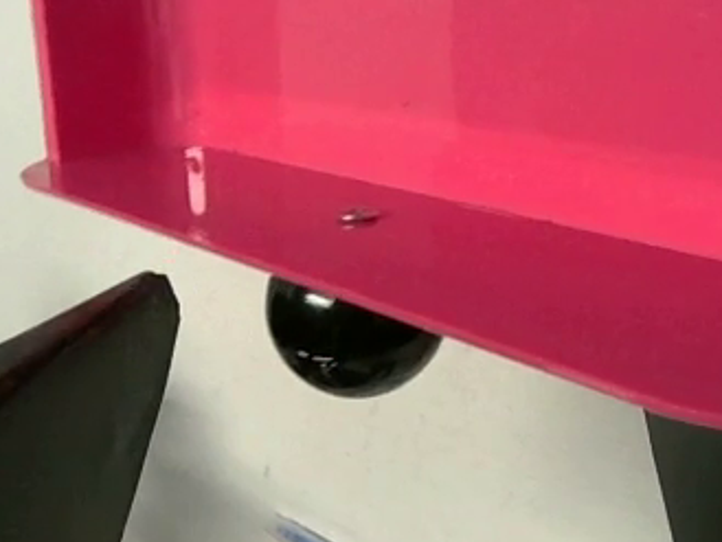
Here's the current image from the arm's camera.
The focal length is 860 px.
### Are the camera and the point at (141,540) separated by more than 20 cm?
Yes.

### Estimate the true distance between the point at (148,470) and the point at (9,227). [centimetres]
20.7

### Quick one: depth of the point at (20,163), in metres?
0.564

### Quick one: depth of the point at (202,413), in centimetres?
43.6

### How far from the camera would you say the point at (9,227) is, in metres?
0.585

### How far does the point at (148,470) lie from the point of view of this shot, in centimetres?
48.1

